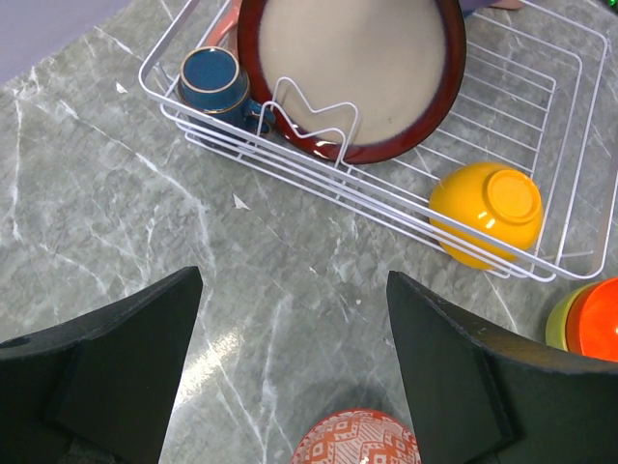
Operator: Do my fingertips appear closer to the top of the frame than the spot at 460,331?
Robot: Yep.
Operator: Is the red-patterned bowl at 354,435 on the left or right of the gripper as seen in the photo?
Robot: Right, judging by the image.
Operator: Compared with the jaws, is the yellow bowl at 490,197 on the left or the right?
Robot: right
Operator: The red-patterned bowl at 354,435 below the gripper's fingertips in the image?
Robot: Yep.
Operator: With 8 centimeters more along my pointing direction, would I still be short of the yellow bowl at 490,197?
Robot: yep
